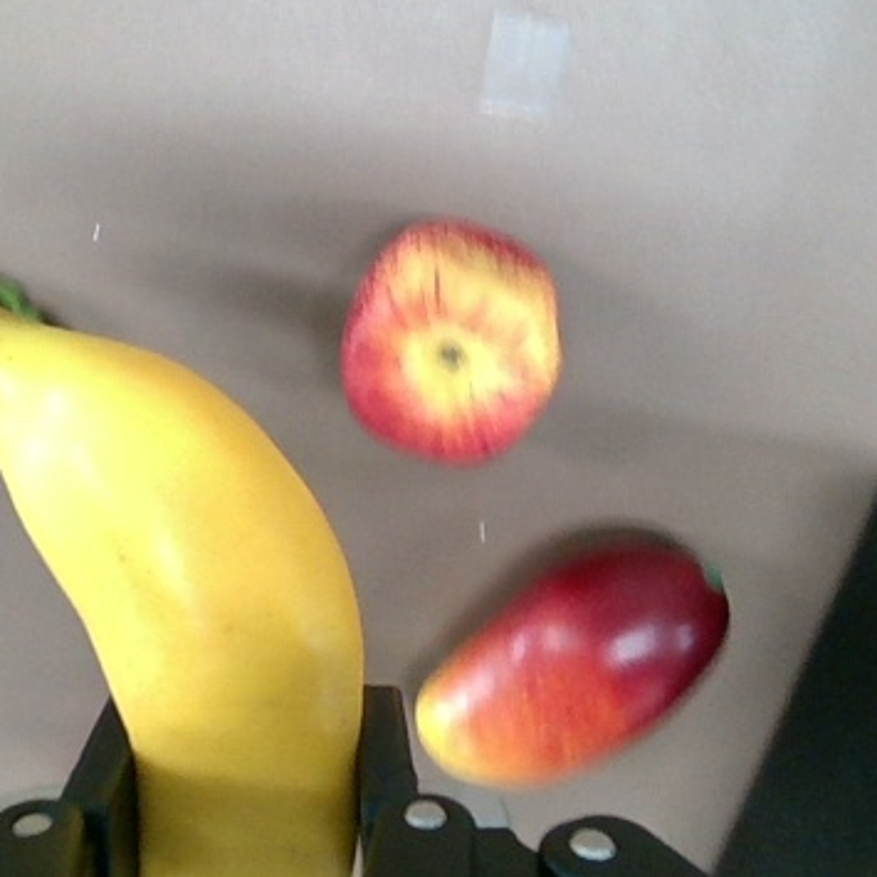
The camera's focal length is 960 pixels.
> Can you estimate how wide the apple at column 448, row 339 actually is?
roughly 63 millimeters
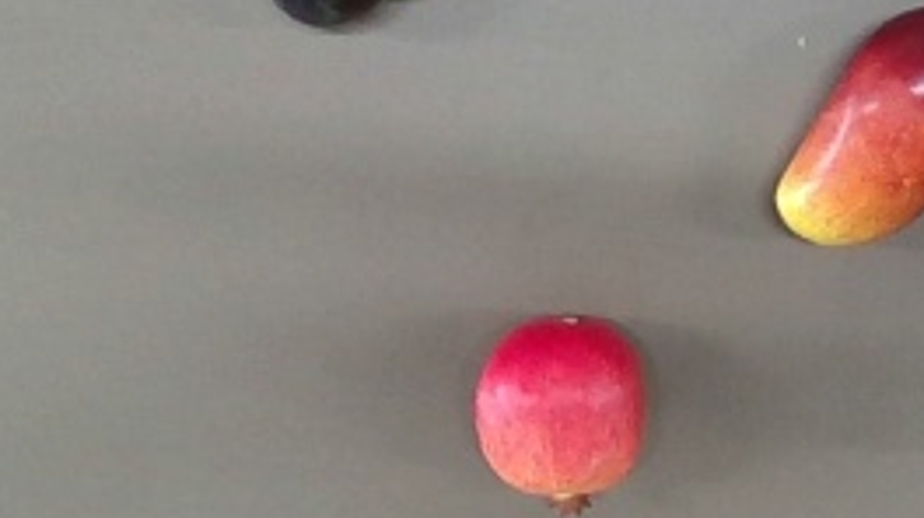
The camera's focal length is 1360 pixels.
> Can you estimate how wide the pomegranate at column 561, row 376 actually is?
roughly 74 millimeters
